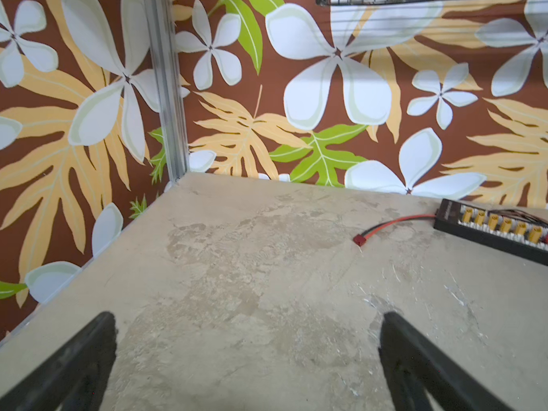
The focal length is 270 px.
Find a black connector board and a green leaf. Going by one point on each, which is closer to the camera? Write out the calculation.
Black connector board: pixel (532, 242), depth ≈ 33.7 cm
Green leaf: pixel (322, 160), depth ≈ 53.4 cm
Comparison: 33.7 < 53.4
Closer to the camera: black connector board
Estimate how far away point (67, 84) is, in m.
0.346
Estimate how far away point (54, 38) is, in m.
0.323
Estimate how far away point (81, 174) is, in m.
0.380
